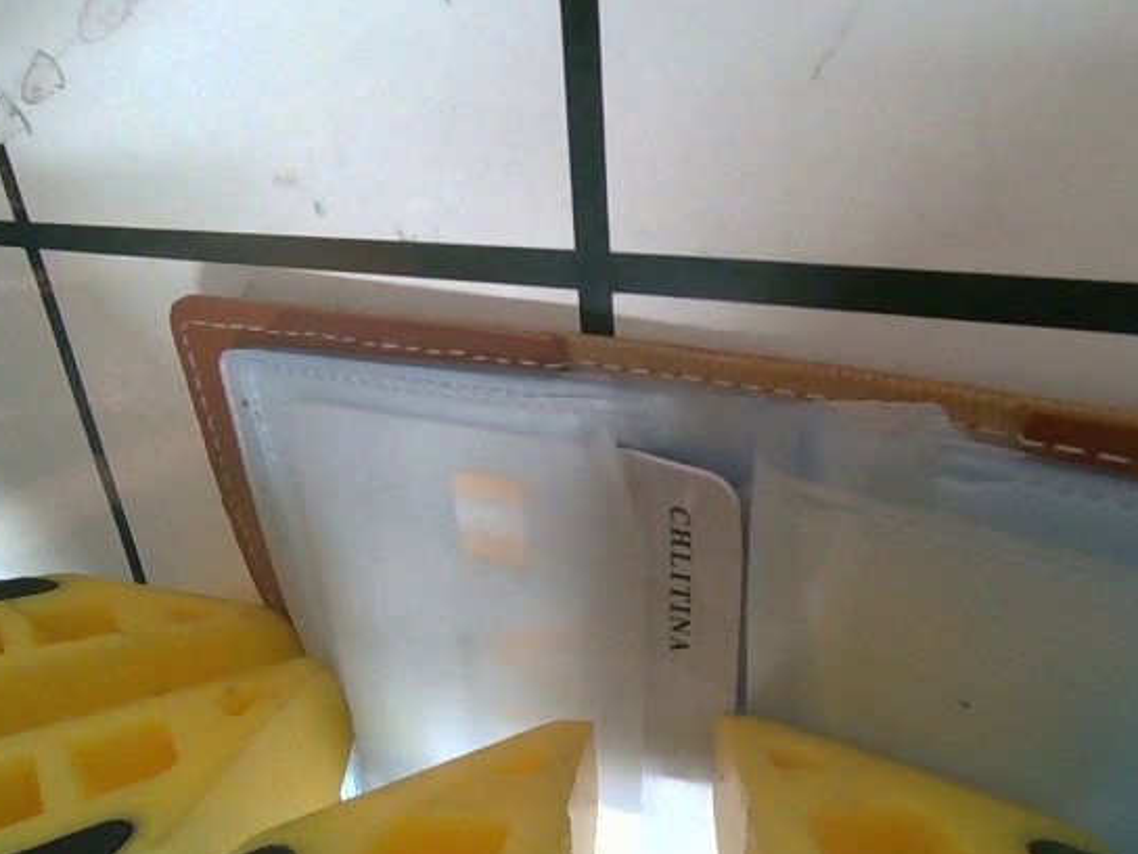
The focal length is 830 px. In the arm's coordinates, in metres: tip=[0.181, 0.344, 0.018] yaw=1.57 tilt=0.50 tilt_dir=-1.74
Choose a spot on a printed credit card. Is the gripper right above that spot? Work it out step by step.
Printed credit card: pixel (678, 574)
Spot straight below the gripper: (669, 745)
Offset right in the image ≈ 0.002 m
Offset up in the image ≈ 0.023 m
Image right, in the arm's axes = (cos(yaw), sin(yaw)) = (cos(1.57), sin(1.57)) = (0.001, 1.000)
Image up, in the arm's axes = (-sin(yaw), cos(yaw)) = (-1.000, 0.001)
Move = offset right * image right + offset up * image up = 0.002 * (0.001, 1.000) + 0.023 * (-1.000, 0.001) = (-0.023, 0.002) m
Target = tip + move = (0.181, 0.344) + (-0.023, 0.002) = (0.158, 0.346) m
Distance to move = sqrt((-0.023)^2 + 0.002^2) = 0.023 m
Lined up (within 0.02 m)? 0.023 >= 0.02, so no
